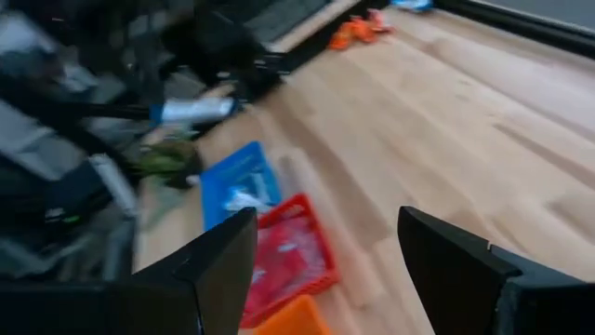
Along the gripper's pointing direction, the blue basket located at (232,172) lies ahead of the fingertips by 382 mm.
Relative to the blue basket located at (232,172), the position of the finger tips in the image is lower.
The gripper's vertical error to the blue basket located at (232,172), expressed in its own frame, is 130 mm down.
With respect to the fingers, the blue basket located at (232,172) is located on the left.
